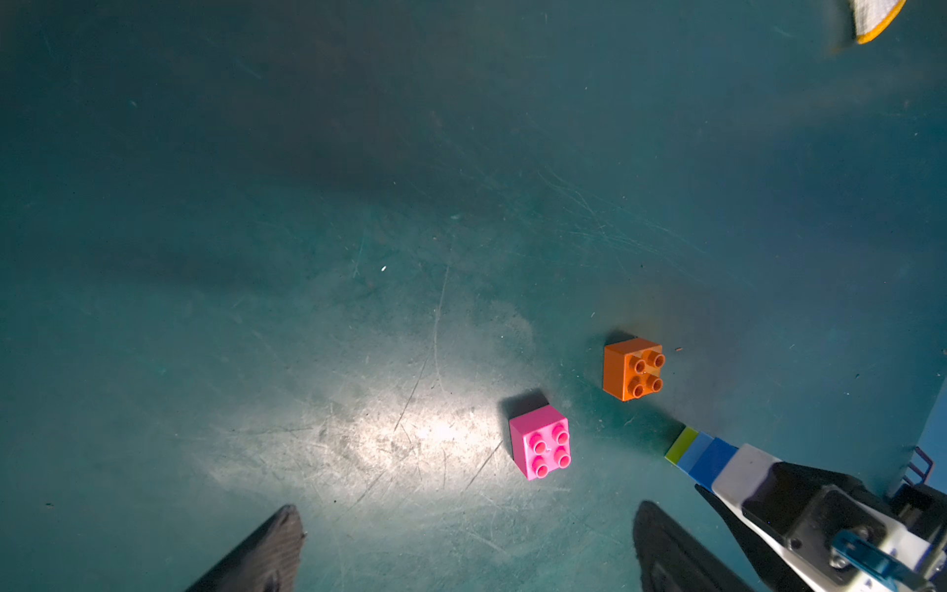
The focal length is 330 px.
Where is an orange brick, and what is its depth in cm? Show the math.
Location: (633, 358)
Edge pixels: (604, 368), (660, 370)
Apparent size = sqrt((660 - 604)^2 + (370 - 368)^2) = 56 px
Physical size: about 3.7 cm
Distance = focal length * physical size / apparent size = 330 * 3.7 / 56 = 21.8 cm
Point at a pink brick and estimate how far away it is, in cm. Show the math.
Location: (540, 428)
Edge pixels: (512, 445), (569, 438)
Apparent size = sqrt((569 - 512)^2 + (445 - 438)^2) = 57 px
Physical size: about 3.5 cm
Distance = focal length * physical size / apparent size = 330 * 3.5 / 57 = 20.3 cm
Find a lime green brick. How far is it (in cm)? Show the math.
Location: (688, 434)
Edge pixels: (669, 460), (693, 429)
Apparent size = sqrt((693 - 669)^2 + (460 - 429)^2) = 39 px
Physical size: about 3.0 cm
Distance = focal length * physical size / apparent size = 330 * 3.0 / 39 = 25.4 cm
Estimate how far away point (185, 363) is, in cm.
14.4
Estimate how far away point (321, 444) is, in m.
0.173
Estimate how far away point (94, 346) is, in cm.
13.2
